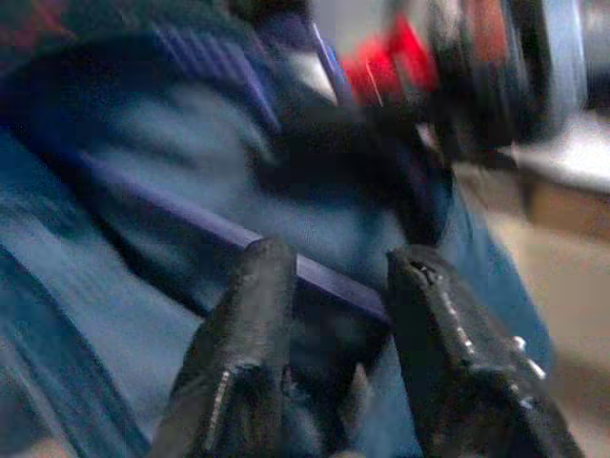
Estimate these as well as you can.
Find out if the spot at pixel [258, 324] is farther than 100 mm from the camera no
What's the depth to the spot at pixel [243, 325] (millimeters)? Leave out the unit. 66
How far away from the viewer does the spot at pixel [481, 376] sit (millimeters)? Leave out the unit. 58
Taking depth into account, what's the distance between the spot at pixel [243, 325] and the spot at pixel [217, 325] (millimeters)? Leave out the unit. 5
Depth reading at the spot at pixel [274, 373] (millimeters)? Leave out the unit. 63
